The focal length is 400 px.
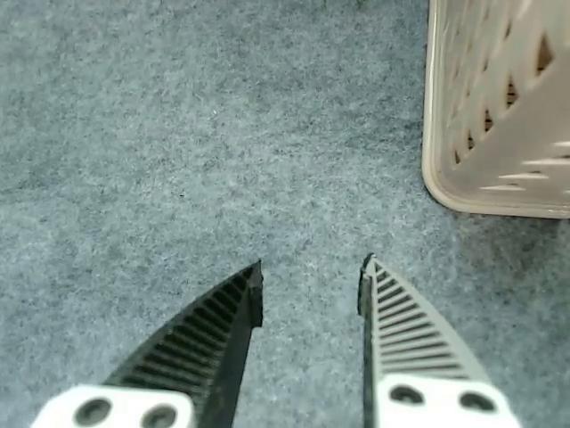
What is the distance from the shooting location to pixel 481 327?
6.44 inches

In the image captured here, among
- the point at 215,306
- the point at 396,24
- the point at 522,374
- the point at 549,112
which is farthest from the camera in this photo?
the point at 396,24

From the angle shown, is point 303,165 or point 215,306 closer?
point 215,306

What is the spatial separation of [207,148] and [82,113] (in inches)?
2.71

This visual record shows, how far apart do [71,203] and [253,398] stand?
12.4 cm

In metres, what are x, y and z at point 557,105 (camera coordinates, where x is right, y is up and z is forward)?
(0.057, 0.022, 0.084)

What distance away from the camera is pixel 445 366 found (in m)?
0.081

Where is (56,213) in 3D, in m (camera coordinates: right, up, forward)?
(-0.109, 0.000, 0.194)

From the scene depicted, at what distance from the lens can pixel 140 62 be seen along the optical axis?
0.204 m

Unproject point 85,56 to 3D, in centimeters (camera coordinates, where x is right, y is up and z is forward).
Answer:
(-10.2, 8.1, 20.8)

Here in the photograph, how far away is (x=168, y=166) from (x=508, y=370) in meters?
0.169

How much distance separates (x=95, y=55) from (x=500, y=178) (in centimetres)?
19.7

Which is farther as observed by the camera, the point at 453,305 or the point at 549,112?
the point at 453,305

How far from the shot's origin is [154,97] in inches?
7.85

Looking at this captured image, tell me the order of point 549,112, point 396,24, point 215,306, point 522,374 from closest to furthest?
point 549,112
point 215,306
point 522,374
point 396,24

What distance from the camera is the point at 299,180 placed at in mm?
183

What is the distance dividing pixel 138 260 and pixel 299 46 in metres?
0.127

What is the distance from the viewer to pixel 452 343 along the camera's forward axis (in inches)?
3.44

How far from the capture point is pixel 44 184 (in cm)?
19.8

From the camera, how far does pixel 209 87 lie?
7.73 inches

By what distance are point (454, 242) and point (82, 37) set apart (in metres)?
0.209

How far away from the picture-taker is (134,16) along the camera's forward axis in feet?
0.686
